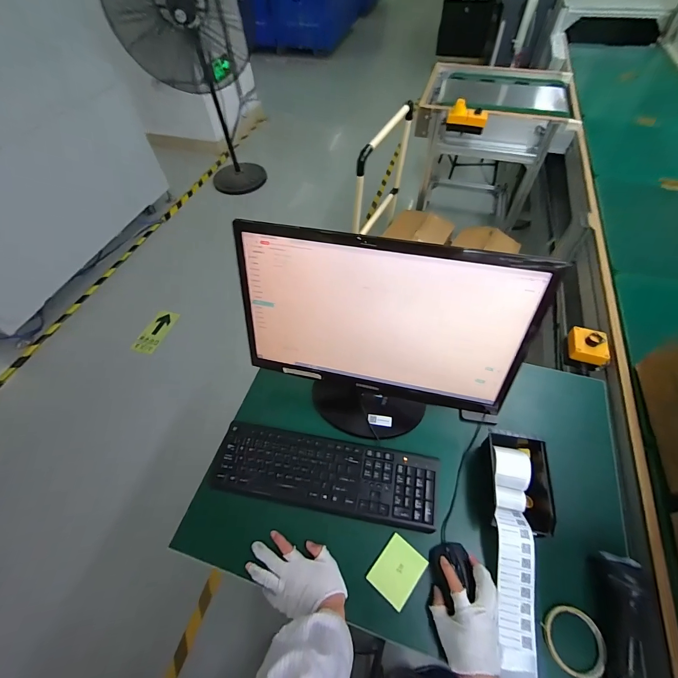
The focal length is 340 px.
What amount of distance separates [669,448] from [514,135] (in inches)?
60.08

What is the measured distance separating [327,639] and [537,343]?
1306 mm

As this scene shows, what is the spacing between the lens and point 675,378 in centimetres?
66.1

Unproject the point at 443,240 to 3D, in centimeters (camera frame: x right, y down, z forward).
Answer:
(56.7, -53.3, 182.1)

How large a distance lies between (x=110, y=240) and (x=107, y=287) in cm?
34.5

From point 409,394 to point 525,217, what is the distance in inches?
70.87

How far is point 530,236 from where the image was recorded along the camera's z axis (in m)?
2.019

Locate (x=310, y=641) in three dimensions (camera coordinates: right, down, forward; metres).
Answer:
(-0.038, 0.403, 0.447)

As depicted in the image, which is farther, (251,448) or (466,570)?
(251,448)

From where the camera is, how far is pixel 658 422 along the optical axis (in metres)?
0.679

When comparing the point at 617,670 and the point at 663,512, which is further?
the point at 663,512

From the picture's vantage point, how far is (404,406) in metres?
0.776

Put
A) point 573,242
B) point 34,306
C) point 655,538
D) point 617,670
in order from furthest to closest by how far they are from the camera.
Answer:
point 34,306, point 573,242, point 655,538, point 617,670

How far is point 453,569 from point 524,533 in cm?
14.3

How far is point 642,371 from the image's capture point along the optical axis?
2.469ft

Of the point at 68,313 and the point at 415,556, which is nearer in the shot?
the point at 415,556

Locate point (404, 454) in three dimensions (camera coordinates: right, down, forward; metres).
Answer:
(0.137, 0.241, 0.700)

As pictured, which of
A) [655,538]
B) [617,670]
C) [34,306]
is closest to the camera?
[617,670]

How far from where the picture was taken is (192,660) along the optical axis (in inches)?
44.44

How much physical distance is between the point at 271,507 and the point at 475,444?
1.460 ft

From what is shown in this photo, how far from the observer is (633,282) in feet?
5.896

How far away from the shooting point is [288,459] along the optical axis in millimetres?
694

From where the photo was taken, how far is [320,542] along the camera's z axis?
624 millimetres
